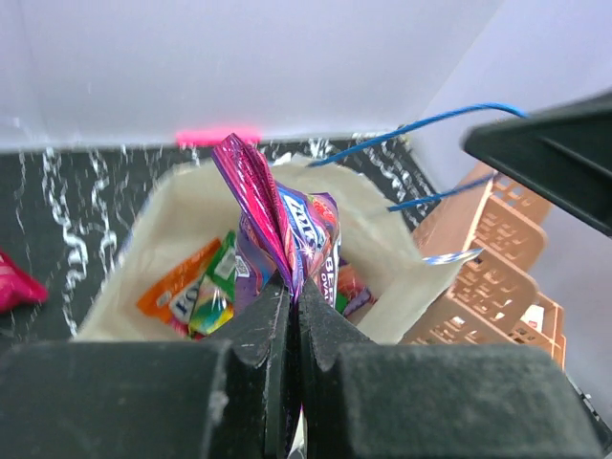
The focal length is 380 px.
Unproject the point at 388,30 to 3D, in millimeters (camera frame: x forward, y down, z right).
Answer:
(680, -370, 164)

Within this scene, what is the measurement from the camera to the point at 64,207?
52.5 centimetres

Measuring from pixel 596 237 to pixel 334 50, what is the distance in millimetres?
560

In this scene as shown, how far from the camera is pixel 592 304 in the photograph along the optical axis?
2.142ft

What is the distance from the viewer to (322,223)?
159mm

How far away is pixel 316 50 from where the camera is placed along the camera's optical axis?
25.78 inches

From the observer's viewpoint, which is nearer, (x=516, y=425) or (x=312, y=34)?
(x=516, y=425)

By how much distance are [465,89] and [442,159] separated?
0.526ft

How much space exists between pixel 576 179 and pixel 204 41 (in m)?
0.538

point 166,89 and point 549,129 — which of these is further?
point 166,89

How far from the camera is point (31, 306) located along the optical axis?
1.444 feet

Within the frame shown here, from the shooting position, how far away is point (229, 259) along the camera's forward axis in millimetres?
452

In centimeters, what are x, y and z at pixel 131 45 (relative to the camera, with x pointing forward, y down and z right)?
(52.3, -26.3, -23.6)

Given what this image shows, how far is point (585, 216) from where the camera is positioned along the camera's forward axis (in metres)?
0.182

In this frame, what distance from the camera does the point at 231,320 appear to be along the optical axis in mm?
92

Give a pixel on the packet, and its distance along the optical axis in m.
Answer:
[287,225], 0.126 m

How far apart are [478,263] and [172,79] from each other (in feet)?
1.687

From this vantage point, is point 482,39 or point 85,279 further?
point 482,39
